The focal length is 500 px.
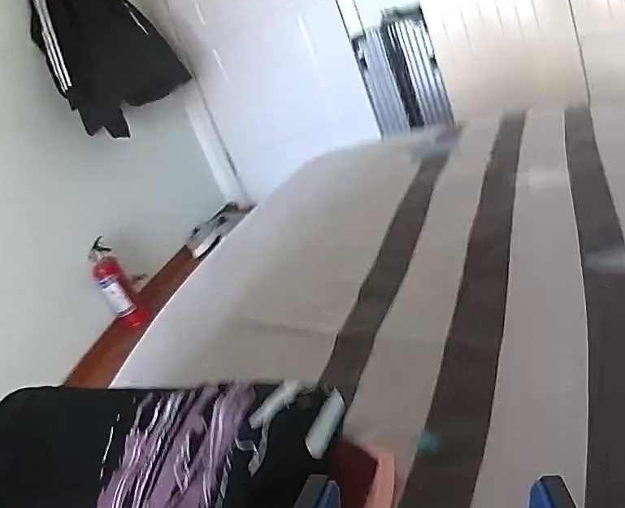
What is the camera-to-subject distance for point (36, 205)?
159.7 cm

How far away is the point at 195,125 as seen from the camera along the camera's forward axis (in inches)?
92.08

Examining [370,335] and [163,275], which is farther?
[163,275]

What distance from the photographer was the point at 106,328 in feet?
5.89

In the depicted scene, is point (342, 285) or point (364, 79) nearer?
point (342, 285)

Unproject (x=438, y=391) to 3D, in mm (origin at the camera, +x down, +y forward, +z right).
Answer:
(89, 308, 81)

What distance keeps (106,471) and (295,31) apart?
1993mm

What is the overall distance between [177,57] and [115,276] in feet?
3.31

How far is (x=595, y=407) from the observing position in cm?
24.2

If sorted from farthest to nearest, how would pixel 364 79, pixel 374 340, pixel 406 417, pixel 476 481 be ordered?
pixel 364 79 → pixel 374 340 → pixel 406 417 → pixel 476 481

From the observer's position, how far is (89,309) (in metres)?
1.75

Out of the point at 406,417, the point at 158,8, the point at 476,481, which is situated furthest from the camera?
the point at 158,8

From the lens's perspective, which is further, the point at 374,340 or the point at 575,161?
the point at 575,161

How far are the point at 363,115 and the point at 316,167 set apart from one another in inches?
48.17

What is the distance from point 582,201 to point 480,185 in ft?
0.44

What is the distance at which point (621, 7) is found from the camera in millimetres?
1012

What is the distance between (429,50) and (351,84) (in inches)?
24.55

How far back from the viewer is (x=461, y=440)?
0.871 ft

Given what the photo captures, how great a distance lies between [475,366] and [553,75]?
117.9 cm

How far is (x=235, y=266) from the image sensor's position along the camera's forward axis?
634mm

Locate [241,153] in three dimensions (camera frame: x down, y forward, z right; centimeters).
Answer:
(-48.4, 234.4, -34.8)

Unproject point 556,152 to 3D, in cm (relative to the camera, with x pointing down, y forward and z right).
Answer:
(-13.9, 56.4, 29.5)

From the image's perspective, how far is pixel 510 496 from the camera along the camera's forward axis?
21.8cm
